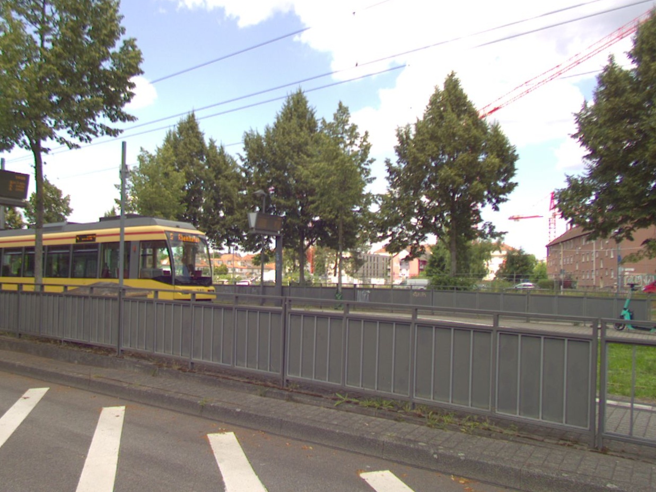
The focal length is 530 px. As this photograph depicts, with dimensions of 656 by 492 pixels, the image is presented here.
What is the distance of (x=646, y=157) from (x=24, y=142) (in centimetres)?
2388

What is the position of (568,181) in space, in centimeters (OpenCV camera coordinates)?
(1135, -300, 2731)

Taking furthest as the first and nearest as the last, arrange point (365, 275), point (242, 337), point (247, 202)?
1. point (365, 275)
2. point (247, 202)
3. point (242, 337)

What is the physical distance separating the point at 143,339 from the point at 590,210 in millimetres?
24208

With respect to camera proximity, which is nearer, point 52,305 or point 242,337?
point 242,337

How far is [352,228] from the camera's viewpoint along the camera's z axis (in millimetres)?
35014

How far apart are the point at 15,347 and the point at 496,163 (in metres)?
22.9

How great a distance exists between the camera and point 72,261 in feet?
60.9

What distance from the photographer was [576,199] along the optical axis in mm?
26220

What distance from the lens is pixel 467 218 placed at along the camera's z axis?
30313 mm

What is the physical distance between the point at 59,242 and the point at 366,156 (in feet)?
39.2

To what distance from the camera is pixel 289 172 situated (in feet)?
101

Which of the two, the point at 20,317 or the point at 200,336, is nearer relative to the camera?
the point at 200,336

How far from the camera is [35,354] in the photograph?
779 cm

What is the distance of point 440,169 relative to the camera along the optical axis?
2870 centimetres

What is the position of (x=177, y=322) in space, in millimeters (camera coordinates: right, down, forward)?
(-1884, 931, 6432)

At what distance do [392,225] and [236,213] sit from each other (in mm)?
13121

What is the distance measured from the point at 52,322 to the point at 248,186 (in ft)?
85.8

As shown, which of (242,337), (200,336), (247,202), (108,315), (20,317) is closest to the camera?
(242,337)

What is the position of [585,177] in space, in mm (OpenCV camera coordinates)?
(11882, -3083, 26777)

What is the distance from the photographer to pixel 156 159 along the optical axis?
2358 centimetres

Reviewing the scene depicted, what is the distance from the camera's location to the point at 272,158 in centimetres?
3180

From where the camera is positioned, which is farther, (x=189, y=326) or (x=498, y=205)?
(x=498, y=205)
